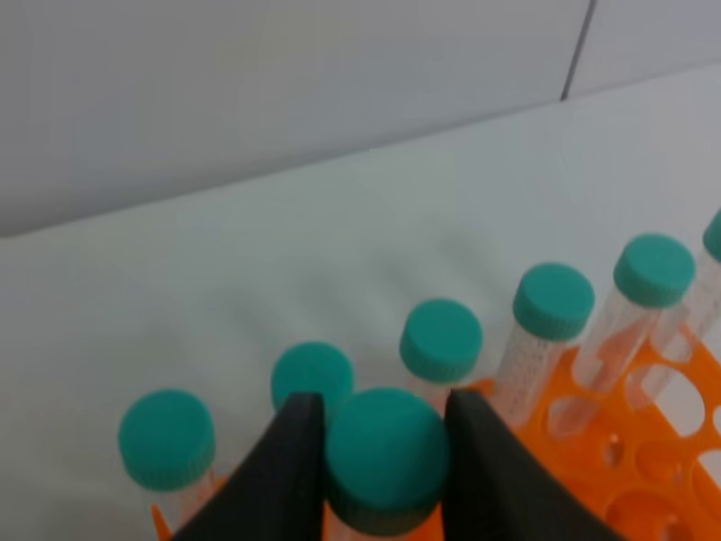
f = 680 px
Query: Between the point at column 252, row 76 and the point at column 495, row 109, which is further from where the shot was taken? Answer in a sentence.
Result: Between the point at column 495, row 109 and the point at column 252, row 76, the greater distance from the camera belongs to the point at column 495, row 109.
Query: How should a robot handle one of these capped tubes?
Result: Grip it gently but firmly and keep it upright as you lift it.
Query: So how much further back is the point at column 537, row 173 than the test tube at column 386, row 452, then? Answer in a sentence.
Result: The distance from the camera to the point at column 537, row 173 minus the distance to the test tube at column 386, row 452 comes out to 30.5 centimeters.
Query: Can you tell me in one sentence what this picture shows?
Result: A dark gripper is positioned around a teal-capped tube, with more clear, teal-capped tubes in and around an orange rack on a pale surface.
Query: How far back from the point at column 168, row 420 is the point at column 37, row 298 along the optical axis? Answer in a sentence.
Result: Behind the point at column 168, row 420, at a greater camera distance, sits the point at column 37, row 298, by 16.5 centimeters.
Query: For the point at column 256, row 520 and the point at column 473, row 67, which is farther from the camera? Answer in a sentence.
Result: As for the point at column 256, row 520 and the point at column 473, row 67, the farther away is the point at column 473, row 67.
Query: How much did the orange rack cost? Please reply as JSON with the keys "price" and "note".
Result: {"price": null, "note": "The price can't be told from the photo."}
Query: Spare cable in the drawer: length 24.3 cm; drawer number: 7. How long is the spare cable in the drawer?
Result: 24.3 cm
